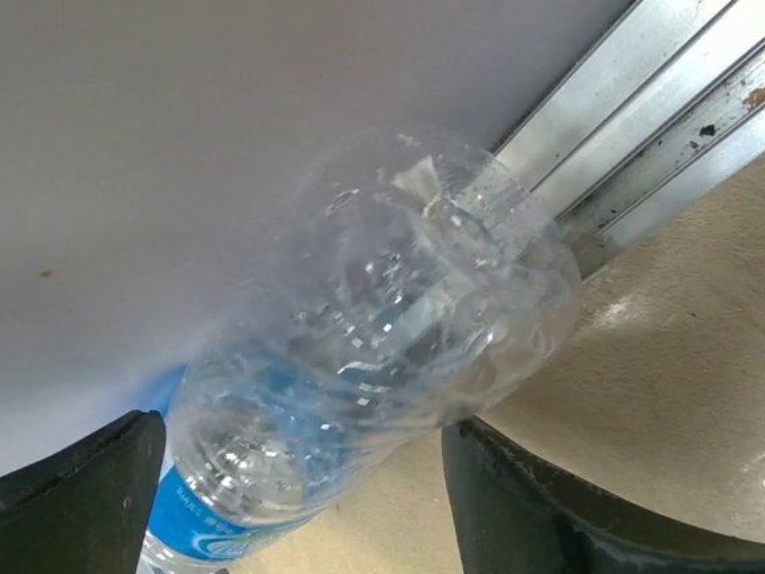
Question: In the image, should the bottle at (410, 307) move up or down to reach the blue label at (190, 527)?
Answer: down

Question: If we want the gripper farther from the bottle at (410, 307), do we nudge it right or left?
Answer: left

Question: To get the bottle at (410, 307) over to the blue label at (190, 527), would it have to go right or left in the image?
Answer: left

Question: Does moving the blue label at (190, 527) to where the bottle at (410, 307) is mean moving it farther from the camera or closer to the camera?
Answer: closer

